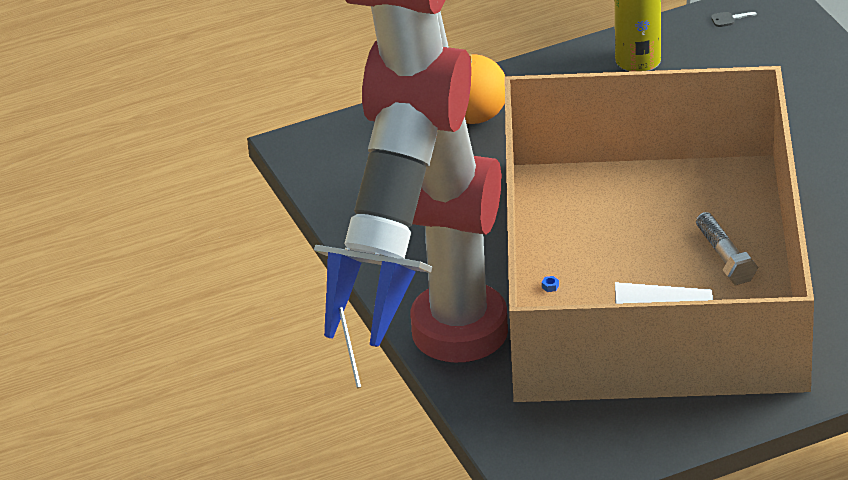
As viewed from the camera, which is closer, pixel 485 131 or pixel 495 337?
pixel 495 337

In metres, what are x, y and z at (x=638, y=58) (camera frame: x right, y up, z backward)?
(0.247, 0.209, -3.508)

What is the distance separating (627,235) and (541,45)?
1918 millimetres

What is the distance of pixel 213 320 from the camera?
4.650 m

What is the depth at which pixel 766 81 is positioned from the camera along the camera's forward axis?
10.899ft

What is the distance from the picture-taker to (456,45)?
5190 millimetres

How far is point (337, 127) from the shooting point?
347.4 centimetres

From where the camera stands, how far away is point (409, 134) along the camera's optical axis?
2.783 m

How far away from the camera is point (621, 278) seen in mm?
3230

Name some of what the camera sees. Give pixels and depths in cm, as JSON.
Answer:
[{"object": "bolt", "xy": [727, 250], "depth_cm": 321.9}]

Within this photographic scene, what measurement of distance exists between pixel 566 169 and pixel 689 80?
17.4cm

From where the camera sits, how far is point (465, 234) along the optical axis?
306.3cm

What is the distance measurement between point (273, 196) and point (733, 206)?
167.3cm

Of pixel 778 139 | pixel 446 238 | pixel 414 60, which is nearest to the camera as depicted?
pixel 414 60

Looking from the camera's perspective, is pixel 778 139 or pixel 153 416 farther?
pixel 153 416

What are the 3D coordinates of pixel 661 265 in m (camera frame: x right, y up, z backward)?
(0.252, -0.027, -3.244)

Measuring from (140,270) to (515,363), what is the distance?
1782mm

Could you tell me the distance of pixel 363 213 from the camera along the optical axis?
278.4cm
